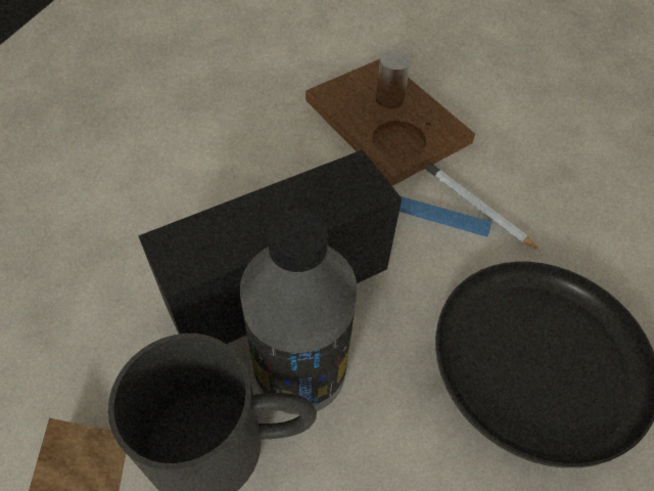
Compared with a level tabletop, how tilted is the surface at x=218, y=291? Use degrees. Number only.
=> 90
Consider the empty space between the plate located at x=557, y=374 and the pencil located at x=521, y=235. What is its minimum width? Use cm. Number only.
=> 2.8
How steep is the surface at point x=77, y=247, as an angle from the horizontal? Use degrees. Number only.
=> 0
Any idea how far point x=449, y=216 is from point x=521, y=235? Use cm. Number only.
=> 6.3
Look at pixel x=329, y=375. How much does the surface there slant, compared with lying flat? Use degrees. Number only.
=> 90
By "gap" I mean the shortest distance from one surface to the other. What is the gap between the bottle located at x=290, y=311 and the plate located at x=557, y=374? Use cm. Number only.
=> 6.4
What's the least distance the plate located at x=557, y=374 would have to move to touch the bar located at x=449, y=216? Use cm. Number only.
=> 4.2
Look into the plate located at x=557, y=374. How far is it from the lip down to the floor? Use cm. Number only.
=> 1.8
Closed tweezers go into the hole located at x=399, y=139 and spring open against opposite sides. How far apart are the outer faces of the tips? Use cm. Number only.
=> 5.1
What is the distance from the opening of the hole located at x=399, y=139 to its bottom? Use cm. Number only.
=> 0.7
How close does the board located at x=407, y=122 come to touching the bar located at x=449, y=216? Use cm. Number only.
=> 1.3
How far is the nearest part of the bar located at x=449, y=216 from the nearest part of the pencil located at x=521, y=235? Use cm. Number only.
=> 0.5
